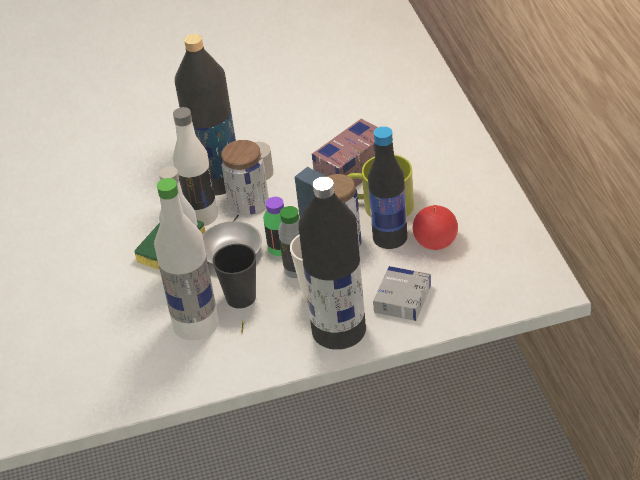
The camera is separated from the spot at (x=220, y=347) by 7.4 feet.
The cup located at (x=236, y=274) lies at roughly 7.3 feet from the camera.
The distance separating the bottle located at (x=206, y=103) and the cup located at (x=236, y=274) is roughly 1.1 feet.
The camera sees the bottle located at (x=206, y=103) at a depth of 7.8 feet.
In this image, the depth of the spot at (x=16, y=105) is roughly 9.1 feet.
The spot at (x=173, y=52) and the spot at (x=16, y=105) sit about 1.1 feet from each other.
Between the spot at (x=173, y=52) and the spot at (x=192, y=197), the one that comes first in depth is the spot at (x=192, y=197).
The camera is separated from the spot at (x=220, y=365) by 7.3 feet.
